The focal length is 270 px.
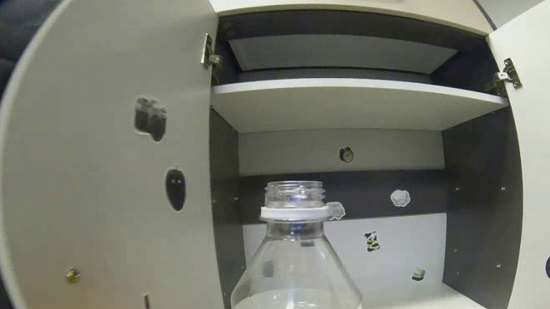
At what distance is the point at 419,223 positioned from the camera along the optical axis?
1.714 feet

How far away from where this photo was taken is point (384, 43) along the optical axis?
46.0 centimetres

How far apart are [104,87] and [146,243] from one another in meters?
0.120

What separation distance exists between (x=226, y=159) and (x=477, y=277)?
54.8 centimetres

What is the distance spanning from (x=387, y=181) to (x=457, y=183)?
16.3cm

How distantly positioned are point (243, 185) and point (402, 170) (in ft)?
1.163

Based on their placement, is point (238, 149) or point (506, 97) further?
point (238, 149)

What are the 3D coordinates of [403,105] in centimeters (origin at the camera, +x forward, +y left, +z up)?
(40.4, -20.9, 10.2)

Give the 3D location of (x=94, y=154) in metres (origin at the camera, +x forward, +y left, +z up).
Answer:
(0.123, 0.099, 0.006)

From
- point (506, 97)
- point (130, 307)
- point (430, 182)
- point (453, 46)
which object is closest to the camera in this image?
point (130, 307)

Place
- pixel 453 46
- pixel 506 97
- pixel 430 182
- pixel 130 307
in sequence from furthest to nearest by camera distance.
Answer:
pixel 430 182 > pixel 453 46 > pixel 506 97 > pixel 130 307

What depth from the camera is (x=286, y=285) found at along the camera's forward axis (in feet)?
0.311

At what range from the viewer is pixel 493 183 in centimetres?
35.1

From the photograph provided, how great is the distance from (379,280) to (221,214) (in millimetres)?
399

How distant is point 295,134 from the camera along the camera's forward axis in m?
0.579

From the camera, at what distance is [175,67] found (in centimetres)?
23.1

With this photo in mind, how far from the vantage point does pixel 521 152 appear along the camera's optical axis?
0.904 ft

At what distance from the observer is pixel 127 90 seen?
0.157 metres

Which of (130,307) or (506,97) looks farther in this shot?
(506,97)

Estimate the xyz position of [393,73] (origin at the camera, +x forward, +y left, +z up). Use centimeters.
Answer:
(59.6, -28.4, 24.5)

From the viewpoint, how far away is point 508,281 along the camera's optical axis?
25.6 centimetres

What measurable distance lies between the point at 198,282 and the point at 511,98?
522 mm

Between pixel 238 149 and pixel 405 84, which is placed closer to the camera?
pixel 405 84
